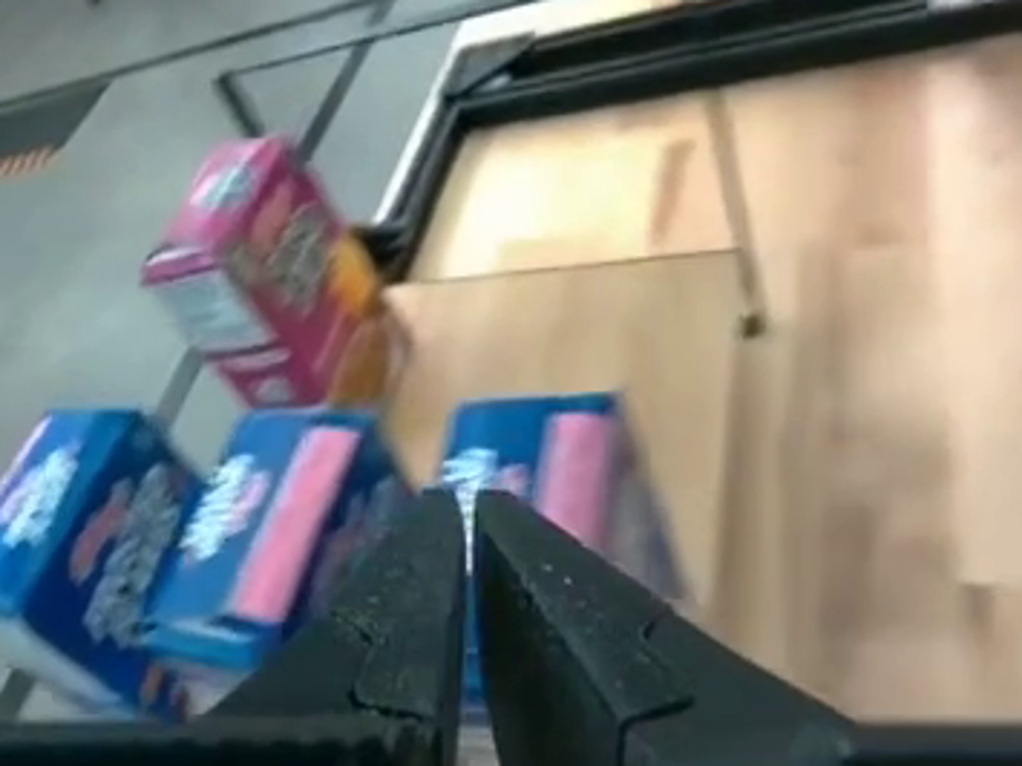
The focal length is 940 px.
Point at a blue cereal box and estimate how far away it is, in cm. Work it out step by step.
Position in the image: (306, 490)
Endpoints: (170, 658), (364, 412)
Apparent size = √((364 - 170)² + (658 - 412)²) = 313 px
Physical size ≈ 7.6 cm
Depth = focal length · physical size / apparent size = 940 · 7.6 / 313 = 22.8 cm
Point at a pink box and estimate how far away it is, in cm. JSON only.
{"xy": [263, 275], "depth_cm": 34.6}
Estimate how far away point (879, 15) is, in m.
0.509
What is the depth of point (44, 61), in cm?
407.5
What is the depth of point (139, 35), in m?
3.774
